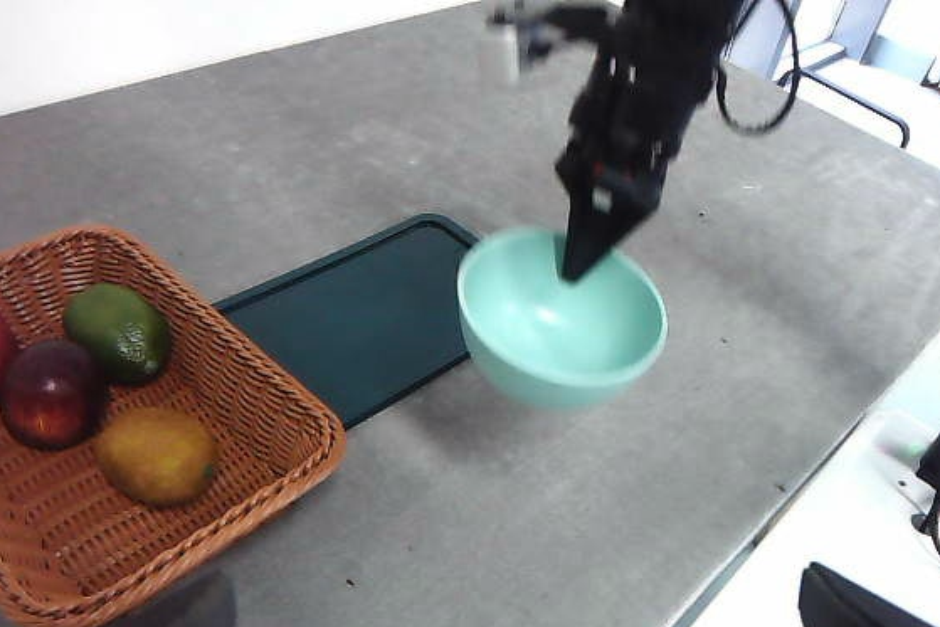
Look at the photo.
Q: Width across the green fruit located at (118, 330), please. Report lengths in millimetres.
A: 48 millimetres
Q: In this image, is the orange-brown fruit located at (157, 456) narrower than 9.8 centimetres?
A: yes
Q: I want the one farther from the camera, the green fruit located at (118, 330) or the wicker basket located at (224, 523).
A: the green fruit
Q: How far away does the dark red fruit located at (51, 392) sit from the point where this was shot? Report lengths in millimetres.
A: 459 millimetres
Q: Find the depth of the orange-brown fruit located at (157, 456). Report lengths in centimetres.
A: 44.4 centimetres
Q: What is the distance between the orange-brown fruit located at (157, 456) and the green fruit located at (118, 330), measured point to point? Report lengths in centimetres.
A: 10.9 centimetres
